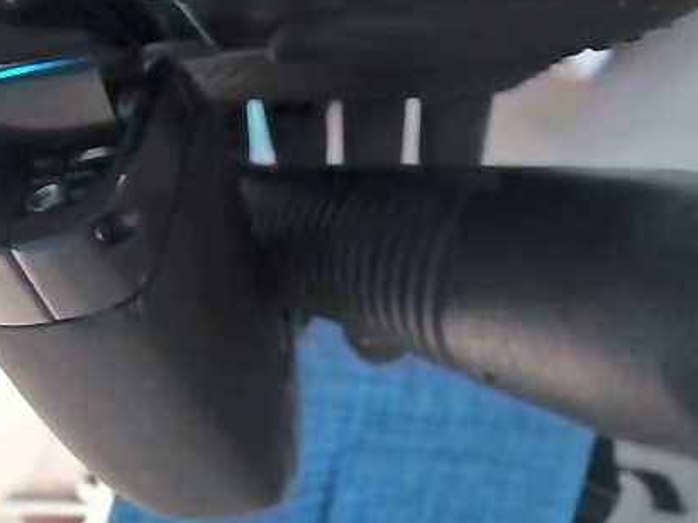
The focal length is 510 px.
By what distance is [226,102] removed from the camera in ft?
0.280

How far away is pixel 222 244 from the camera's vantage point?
0.075 meters

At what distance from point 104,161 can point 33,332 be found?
0.025 m

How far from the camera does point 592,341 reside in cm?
6.0

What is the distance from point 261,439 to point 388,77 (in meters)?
0.065

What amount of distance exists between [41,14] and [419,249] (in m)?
0.057

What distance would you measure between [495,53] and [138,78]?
4.7 cm

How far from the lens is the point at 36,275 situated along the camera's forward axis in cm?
6.0

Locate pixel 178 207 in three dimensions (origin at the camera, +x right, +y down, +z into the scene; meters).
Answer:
(-0.023, -0.007, 0.068)

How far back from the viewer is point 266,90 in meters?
0.080

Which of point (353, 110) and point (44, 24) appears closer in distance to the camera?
point (44, 24)

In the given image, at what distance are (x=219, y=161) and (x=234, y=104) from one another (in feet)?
0.058

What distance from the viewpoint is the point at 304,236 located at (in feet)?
0.281

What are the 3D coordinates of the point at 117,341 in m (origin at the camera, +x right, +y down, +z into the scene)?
(-0.032, 0.011, 0.068)

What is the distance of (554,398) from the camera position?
0.067 metres

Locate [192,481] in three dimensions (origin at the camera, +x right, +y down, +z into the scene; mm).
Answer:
(-28, 40, 89)

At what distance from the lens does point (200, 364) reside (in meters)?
0.076

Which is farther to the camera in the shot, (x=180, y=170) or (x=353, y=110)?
(x=353, y=110)

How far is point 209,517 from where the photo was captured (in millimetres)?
97

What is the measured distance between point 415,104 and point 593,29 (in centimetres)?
5.3

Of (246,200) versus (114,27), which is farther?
(246,200)
